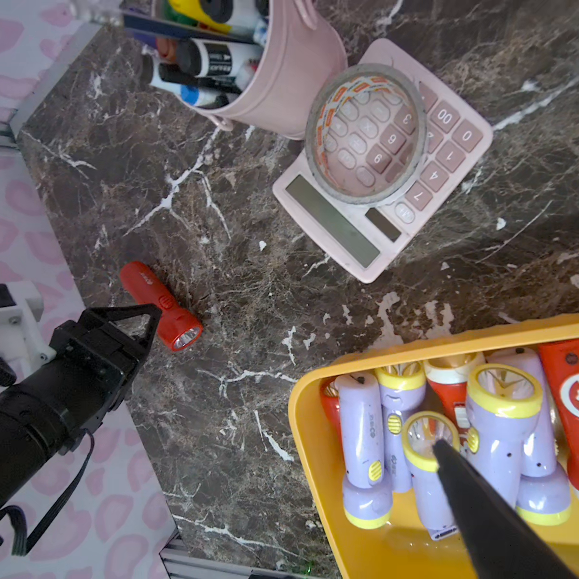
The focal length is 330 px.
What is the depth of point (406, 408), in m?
0.28
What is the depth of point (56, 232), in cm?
45.8
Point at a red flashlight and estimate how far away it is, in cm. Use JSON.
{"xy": [178, 326], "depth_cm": 37.2}
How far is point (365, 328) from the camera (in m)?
0.31
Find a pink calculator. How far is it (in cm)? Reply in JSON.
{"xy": [371, 226], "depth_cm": 28.4}
